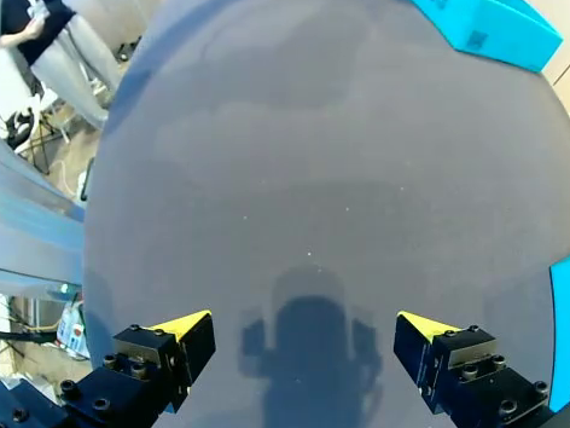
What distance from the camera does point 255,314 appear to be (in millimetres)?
232

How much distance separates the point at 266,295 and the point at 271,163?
0.140m

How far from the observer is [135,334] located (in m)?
0.069

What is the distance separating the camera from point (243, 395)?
0.679 ft

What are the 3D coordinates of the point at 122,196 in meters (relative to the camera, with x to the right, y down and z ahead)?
(-0.218, -0.025, 0.290)

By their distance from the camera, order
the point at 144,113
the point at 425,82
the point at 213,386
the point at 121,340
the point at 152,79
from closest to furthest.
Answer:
the point at 121,340 → the point at 213,386 → the point at 425,82 → the point at 144,113 → the point at 152,79

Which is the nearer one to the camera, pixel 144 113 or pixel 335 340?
pixel 335 340

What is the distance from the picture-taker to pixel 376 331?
8.44 inches

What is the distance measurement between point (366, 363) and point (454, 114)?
0.337m

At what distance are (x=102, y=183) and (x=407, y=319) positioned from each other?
1.301 feet

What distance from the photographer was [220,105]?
1.033 ft

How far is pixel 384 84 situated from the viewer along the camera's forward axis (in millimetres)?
302

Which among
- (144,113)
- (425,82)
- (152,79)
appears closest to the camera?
(425,82)

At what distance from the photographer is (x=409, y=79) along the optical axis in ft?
0.994

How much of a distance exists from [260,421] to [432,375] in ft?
0.729

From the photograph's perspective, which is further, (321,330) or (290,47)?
(290,47)

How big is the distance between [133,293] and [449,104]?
48.4 centimetres

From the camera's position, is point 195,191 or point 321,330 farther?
point 195,191

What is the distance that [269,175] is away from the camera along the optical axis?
0.274 meters

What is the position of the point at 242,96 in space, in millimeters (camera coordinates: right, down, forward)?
(-60, -159, 316)

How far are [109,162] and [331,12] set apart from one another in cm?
47.2

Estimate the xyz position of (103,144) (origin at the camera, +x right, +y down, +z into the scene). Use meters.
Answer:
(-0.299, -0.115, 0.327)

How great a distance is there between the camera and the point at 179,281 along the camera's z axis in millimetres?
249
